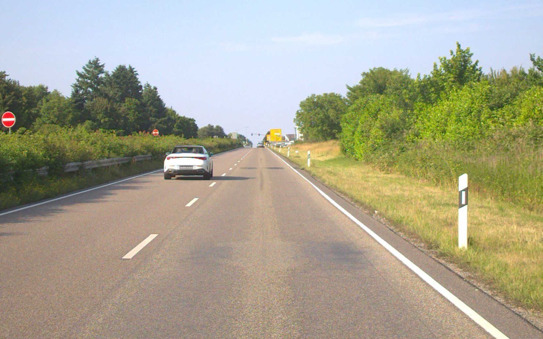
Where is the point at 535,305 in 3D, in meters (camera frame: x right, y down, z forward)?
(2.53, 1.30, 10.69)

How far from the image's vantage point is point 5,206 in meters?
23.4

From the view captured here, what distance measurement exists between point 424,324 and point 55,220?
13191 mm

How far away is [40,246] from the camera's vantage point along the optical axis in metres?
16.1

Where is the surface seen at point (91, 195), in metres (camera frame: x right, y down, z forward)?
(-4.98, 0.72, 30.70)

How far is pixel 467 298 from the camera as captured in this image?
36.4ft

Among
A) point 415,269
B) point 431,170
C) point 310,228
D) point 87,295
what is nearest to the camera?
point 87,295

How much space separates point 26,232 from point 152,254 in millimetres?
4188

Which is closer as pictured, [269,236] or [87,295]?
[87,295]

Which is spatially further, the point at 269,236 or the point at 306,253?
the point at 269,236

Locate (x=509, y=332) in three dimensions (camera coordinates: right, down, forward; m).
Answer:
(1.93, 1.32, 9.07)

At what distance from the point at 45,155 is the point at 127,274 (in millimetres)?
18745

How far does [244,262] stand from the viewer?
559 inches

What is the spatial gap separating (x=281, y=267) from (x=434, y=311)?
3.72 meters

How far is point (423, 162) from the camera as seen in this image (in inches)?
1881

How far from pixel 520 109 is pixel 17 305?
42.4 metres

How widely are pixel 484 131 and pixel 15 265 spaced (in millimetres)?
39431

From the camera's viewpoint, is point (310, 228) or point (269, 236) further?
point (310, 228)

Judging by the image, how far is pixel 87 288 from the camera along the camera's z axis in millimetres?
11619

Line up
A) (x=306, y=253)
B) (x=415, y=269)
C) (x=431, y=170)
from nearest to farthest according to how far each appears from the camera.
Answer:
(x=415, y=269) < (x=306, y=253) < (x=431, y=170)

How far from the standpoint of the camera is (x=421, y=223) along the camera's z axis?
2043 cm

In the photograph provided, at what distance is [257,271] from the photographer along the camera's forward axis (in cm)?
1328

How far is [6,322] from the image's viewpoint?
9327mm
